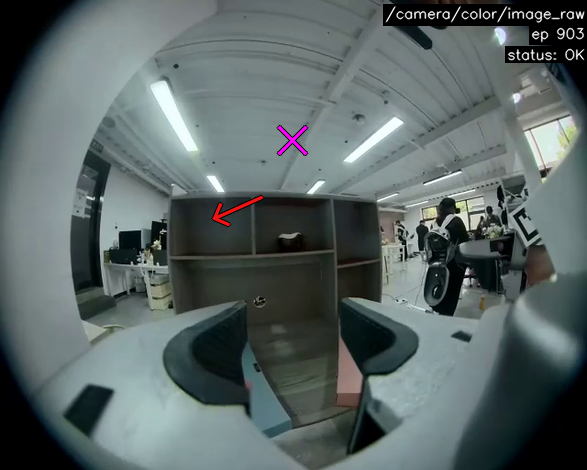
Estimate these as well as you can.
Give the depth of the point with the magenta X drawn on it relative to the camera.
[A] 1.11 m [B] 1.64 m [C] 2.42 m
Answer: C
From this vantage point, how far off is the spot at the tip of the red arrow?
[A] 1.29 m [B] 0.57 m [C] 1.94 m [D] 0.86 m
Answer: B
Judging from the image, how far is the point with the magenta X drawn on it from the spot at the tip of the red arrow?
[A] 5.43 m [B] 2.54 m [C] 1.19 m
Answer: B
